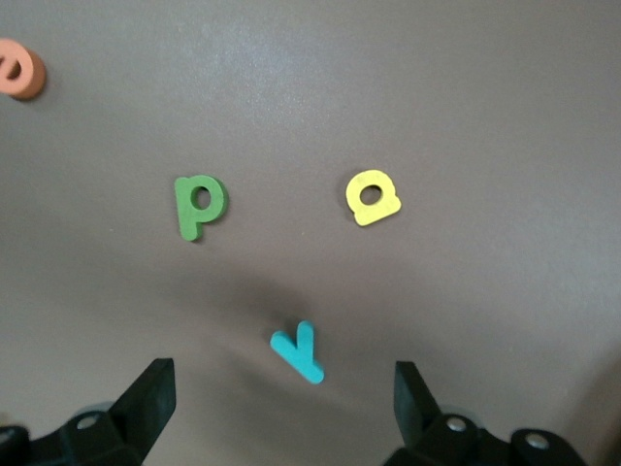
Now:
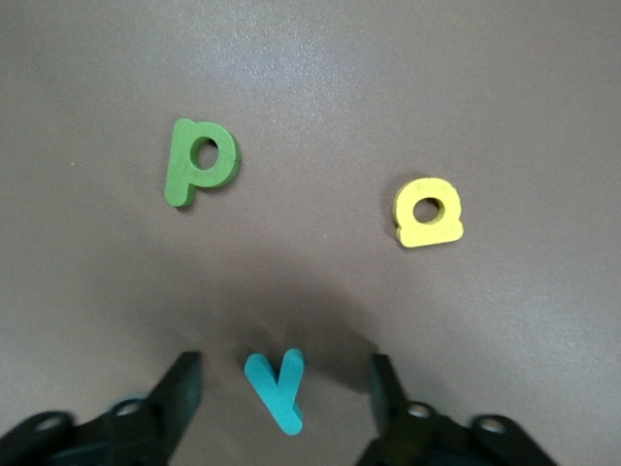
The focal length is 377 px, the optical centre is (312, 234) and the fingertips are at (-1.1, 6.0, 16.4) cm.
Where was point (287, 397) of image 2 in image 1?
[306, 356]
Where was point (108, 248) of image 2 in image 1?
[151, 282]
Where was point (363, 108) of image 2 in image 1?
[305, 132]
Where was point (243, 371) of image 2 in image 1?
[269, 346]
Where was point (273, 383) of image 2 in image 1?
[293, 349]
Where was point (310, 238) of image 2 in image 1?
[293, 237]
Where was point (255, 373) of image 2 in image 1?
[279, 345]
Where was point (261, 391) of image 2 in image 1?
[286, 357]
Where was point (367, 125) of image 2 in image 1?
[312, 144]
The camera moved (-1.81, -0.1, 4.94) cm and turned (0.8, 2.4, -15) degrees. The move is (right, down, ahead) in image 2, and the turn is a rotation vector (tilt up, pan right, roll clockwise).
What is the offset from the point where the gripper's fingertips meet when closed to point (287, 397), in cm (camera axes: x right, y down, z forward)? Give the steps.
Match in image 1: (306, 356)
Lens distortion: small
With the camera's turn undone = (306, 356) rotated by (-0.8, -2.4, 15) degrees = (258, 354)
Shift in y = 354 - 397 = -43 px
Pixels from centre = 354 - 234 = 120 px
Depth = (focal length * move down - pixels from centre * move ahead) / shift = (377 * (-0.1) - 120 * 4.94) / (-43) = (-37.7 - 592.8) / (-43) = -630.5 / (-43) = 14.7 cm
Right of the camera = (x - centre x) * depth / focal length = (287 - 312) * 14.7 / 377 = -1.0 cm
Down from the camera = (y - centre y) * depth / focal length = (397 - 234) * 14.7 / 377 = 6.4 cm
From the fingertips = (right, down, depth) - fingertips = (-1.0, 6.4, 14.7) - (-1.1, 6.0, 16.4) = (0.1, 0.4, -1.7) cm
Between the fingers? yes
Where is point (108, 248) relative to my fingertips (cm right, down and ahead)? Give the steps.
Match in image 1: (151, 282)
Lens distortion: small
With the camera's turn undone = (151, 282) rotated by (-0.8, -2.4, 15) degrees = (124, 242)
Shift in x = 124 - 108 = 16 px
Pixels from centre = 124 - 312 = -188 px
Depth = (focal length * move right - pixels from centre * move ahead) / shift = (377 * (-1.81) - (-188) * 4.94) / 16 = (-682.37 - (-928.72)) / 16 = 246.35 / 16 = 15.4 cm
Right of the camera ≈ -8.5 cm
Down from the camera ≈ 0.6 cm
From the fingertips = (right, down, depth) - fingertips = (-8.5, 0.6, 15.4) - (-1.1, 6.0, 16.4) = (-7.4, -5.4, -1.0) cm
Between the fingers? no
